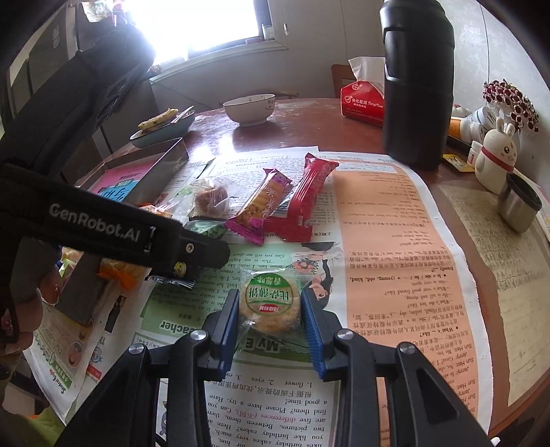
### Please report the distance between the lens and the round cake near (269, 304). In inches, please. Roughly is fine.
Close to 4in.

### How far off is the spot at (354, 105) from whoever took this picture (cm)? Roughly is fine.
The spot at (354, 105) sits about 34cm away.

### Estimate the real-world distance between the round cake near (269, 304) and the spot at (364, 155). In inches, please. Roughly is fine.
It's about 10in.

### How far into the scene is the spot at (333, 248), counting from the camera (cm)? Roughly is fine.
The camera is 15cm from the spot at (333, 248).

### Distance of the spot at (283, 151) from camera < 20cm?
No

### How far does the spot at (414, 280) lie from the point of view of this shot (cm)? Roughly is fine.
About 12cm from the camera.

